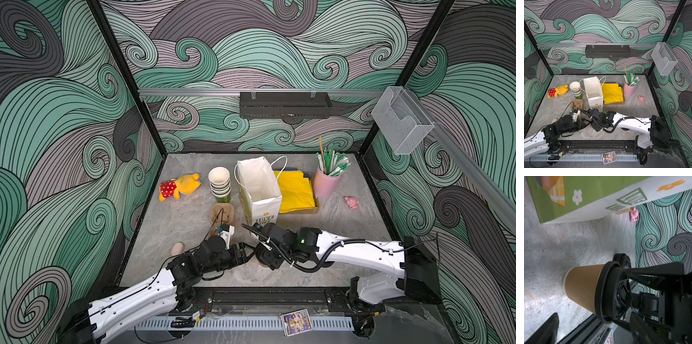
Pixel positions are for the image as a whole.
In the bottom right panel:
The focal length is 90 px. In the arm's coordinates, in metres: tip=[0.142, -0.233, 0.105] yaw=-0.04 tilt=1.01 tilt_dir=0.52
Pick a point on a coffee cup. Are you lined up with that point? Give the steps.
Coffee cup: pixel (583, 288)
Going straight down, the gripper lands at: (543, 296)
Offset right in the image: about 0.029 m
Offset up in the image: about 0.014 m
Image right, in the arm's axes = (cos(yaw), sin(yaw)) = (cos(-0.04), sin(-0.04)) = (0.999, -0.040)
Image up, in the arm's axes = (-sin(yaw), cos(yaw)) = (0.040, 0.999)
Move = offset right * image right + offset up * image up = 0.029 * (0.999, -0.040) + 0.014 * (0.040, 0.999) = (0.030, 0.013) m
New position = tip + move = (0.142, -0.233) + (0.030, 0.013) = (0.172, -0.220) m
Length of the move = sqrt(0.030^2 + 0.013^2) = 0.033 m
Lined up (within 0.02 m)? 0.033 >= 0.02, so no
